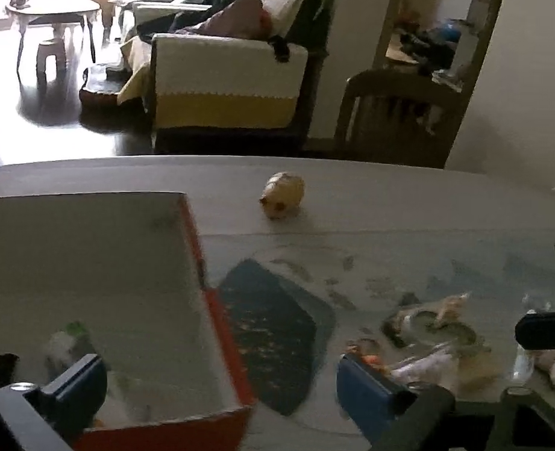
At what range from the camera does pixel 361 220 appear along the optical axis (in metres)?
0.621

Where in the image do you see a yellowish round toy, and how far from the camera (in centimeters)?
[282,194], 55.7 centimeters

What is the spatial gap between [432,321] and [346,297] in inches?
4.06

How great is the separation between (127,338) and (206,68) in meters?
1.728

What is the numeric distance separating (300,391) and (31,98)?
283.3 centimetres

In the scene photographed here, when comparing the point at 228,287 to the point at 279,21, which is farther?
the point at 279,21

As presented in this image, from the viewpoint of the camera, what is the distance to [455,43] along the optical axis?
3.555 metres

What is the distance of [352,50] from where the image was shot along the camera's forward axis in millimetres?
2217

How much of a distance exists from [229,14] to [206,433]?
2065mm

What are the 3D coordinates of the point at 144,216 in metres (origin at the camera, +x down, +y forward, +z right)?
(-0.009, 0.383, -0.115)

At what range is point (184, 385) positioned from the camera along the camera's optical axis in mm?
350

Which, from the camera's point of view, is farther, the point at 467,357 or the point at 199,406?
the point at 467,357

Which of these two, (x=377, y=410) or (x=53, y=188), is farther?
(x=53, y=188)

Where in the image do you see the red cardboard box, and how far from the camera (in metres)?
[35,311], 0.371 metres

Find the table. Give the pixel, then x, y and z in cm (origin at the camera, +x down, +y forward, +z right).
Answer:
(408, 214), at (-1.8, 66.6, 19.9)

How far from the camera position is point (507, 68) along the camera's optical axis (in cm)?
119.5

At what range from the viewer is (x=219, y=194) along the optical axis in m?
0.596

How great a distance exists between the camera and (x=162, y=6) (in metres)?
2.416

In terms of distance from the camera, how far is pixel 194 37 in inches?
72.27

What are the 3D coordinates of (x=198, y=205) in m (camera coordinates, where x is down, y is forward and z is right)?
(-0.026, 0.566, -0.099)
